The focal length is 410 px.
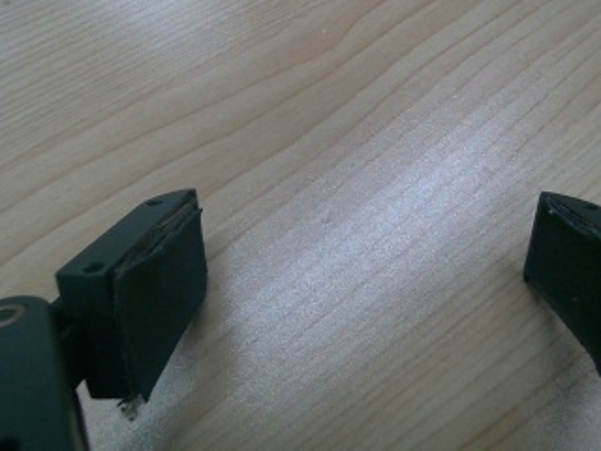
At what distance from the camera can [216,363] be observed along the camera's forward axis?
9.7 cm

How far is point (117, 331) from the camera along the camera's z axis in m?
0.065

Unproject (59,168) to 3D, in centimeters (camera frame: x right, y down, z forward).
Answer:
(-6.7, -1.6, 12.1)

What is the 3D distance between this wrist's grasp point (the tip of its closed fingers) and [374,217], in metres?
0.006

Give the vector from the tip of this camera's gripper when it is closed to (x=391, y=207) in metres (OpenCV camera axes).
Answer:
(0.010, 0.000, 0.003)

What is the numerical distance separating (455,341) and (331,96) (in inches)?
3.12

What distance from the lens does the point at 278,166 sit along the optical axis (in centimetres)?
11.7

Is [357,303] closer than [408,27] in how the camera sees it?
Yes

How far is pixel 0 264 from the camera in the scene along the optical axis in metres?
0.110

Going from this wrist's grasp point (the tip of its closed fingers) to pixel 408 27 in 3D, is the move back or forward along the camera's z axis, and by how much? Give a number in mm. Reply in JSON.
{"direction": "forward", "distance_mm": 29}

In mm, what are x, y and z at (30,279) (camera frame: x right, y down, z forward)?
(-67, 13, 108)

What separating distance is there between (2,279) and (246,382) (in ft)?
0.221

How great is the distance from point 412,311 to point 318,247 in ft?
0.094

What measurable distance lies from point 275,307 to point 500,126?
0.278 ft

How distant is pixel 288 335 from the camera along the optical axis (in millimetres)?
98

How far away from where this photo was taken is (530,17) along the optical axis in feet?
0.443

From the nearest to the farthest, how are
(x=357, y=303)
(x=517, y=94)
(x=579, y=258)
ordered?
(x=579, y=258)
(x=357, y=303)
(x=517, y=94)

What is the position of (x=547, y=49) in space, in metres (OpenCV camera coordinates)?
(0.083, -0.059, 0.129)

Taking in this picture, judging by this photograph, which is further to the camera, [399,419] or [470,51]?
[470,51]

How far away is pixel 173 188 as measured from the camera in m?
0.116

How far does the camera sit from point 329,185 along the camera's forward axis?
0.372ft

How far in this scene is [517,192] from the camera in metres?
0.109

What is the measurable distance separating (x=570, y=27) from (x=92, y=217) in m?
0.164

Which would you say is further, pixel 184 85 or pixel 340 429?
pixel 184 85

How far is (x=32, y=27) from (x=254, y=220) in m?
0.107

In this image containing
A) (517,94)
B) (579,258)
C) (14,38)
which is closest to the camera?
(579,258)

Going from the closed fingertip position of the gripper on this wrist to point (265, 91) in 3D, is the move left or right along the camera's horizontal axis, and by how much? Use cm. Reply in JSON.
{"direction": "left", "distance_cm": 2.6}
